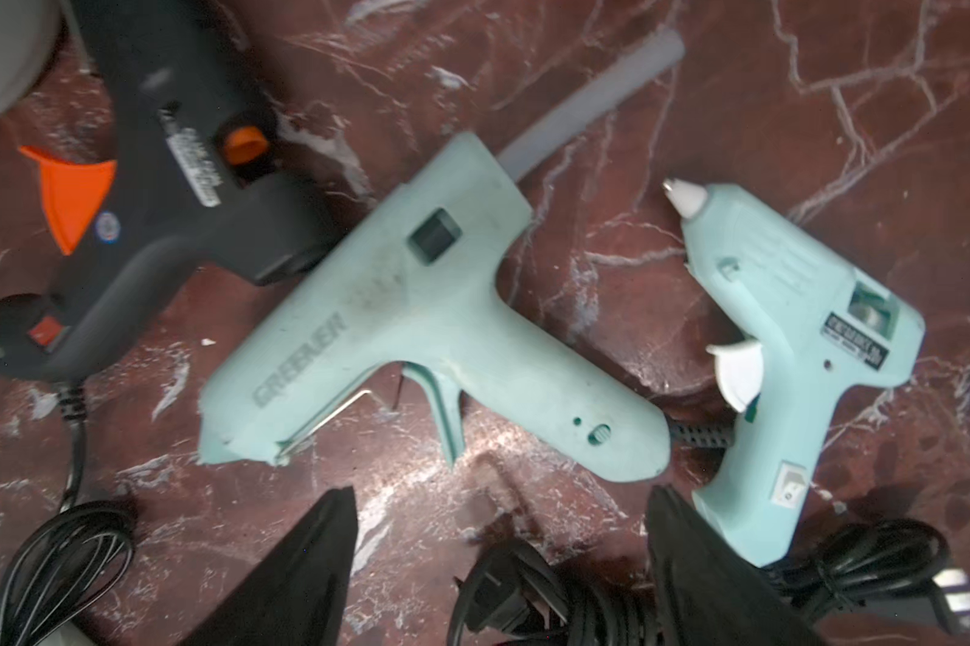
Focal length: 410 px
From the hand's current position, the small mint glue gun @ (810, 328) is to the right.
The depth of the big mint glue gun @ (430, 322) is 14.6 cm.
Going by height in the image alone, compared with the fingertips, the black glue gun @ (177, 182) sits higher.
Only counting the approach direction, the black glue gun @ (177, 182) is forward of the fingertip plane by 7.9 cm.
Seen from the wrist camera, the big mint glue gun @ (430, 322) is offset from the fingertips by 2.5 cm to the left.
